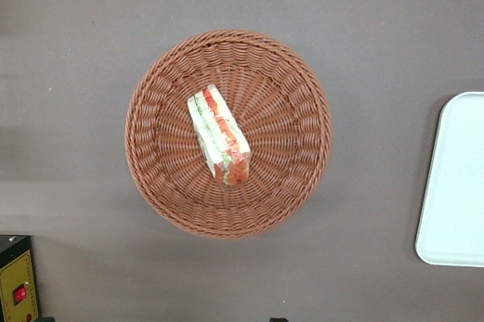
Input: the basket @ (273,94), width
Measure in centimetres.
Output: 29.0
